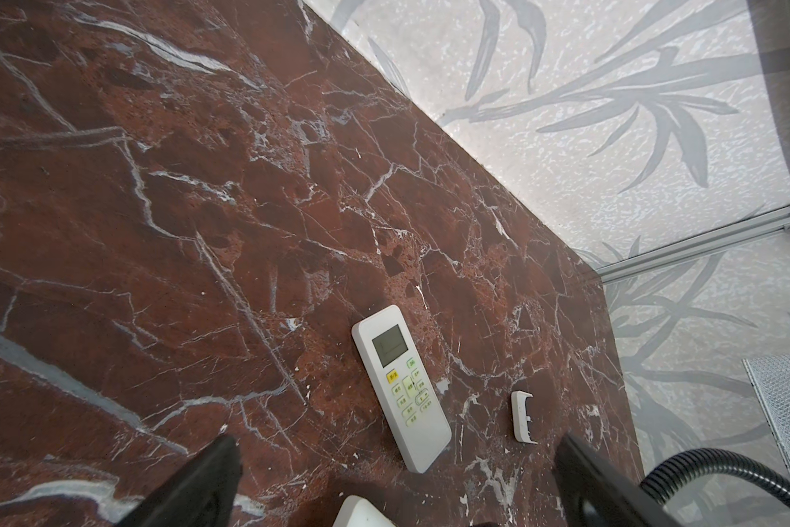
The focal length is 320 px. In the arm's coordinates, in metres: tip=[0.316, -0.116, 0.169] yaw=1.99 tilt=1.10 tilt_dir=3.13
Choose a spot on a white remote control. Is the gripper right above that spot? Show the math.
White remote control: pixel (410, 404)
Going straight down, the gripper lands at: (232, 453)
Offset right in the image ≈ 0.135 m
Offset up in the image ≈ 0.035 m
Image right, in the arm's axes = (cos(yaw), sin(yaw)) = (cos(1.99), sin(1.99)) = (-0.407, 0.913)
Image up, in the arm's axes = (-sin(yaw), cos(yaw)) = (-0.913, -0.407)
Move = offset right × image right + offset up × image up = 0.135 × (-0.407, 0.913) + 0.035 × (-0.913, -0.407) = (-0.087, 0.109) m
Target = tip + move = (0.316, -0.116) + (-0.087, 0.109) = (0.229, -0.007) m
Distance to move = √((-0.087)² + 0.109²) = 0.139 m
Lined up (within 0.02 m)? 0.139 ≥ 0.02, so no
